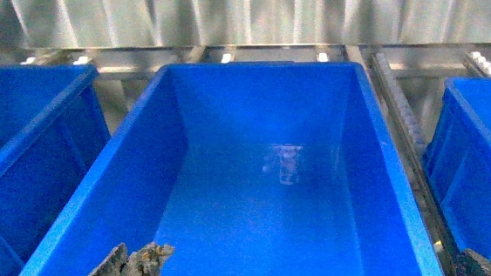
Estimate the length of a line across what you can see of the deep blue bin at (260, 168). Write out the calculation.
True span ≈ 34.9 cm
Edges: (56, 222), (421, 222)
Span in the image = 421 - 56 = 365 px
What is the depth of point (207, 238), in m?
0.534
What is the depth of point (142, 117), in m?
0.525
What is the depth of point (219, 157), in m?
0.705
